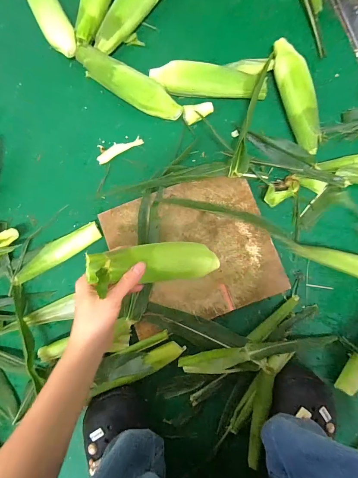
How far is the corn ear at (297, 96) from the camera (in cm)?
50.8
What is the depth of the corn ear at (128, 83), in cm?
51.3
